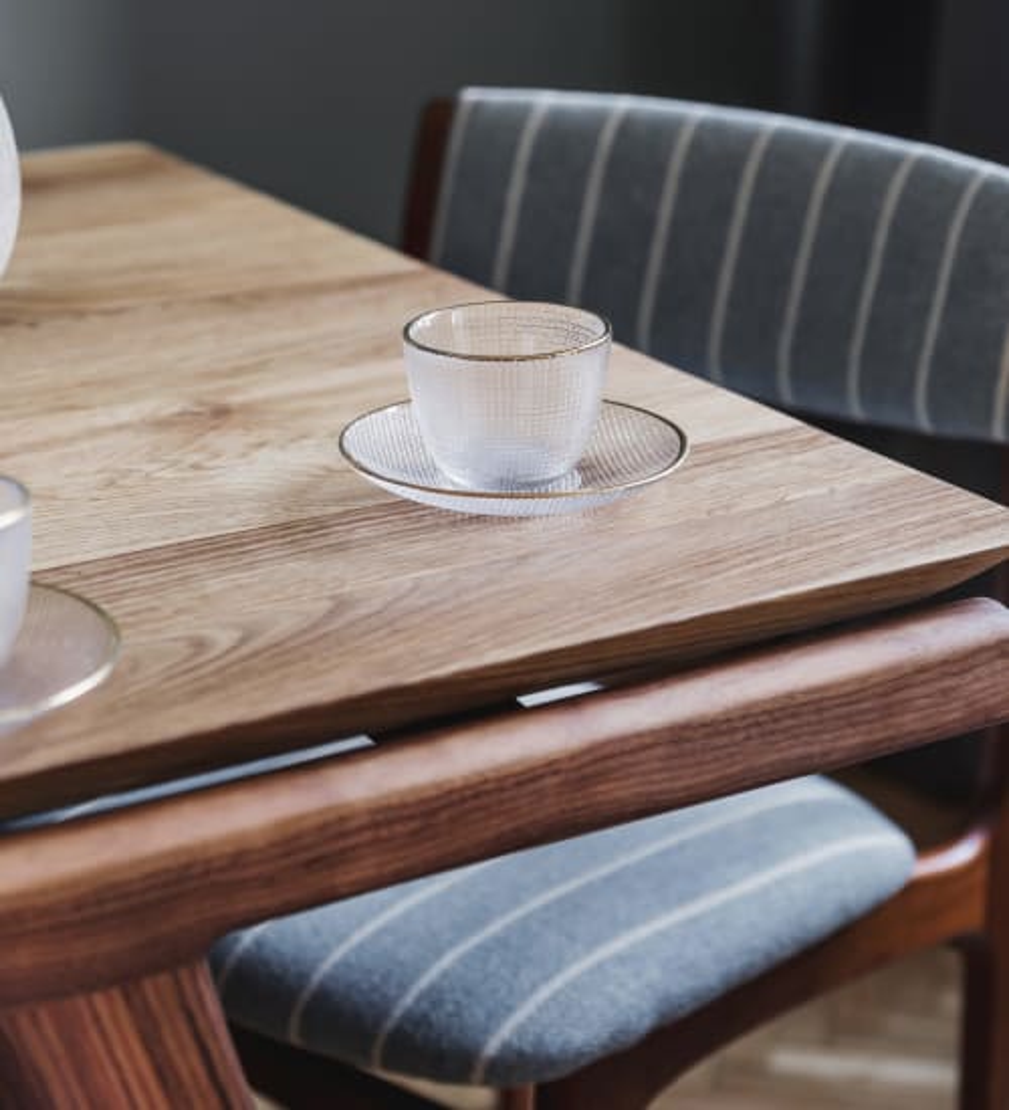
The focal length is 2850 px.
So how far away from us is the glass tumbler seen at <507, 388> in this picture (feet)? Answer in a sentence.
Seen from the camera, the glass tumbler seen at <507, 388> lies at a depth of 4.2 feet.
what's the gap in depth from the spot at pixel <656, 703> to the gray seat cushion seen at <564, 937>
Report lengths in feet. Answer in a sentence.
The extra depth of the gray seat cushion seen at <564, 937> over the spot at pixel <656, 703> is 1.1 feet.
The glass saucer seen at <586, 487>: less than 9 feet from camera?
Yes
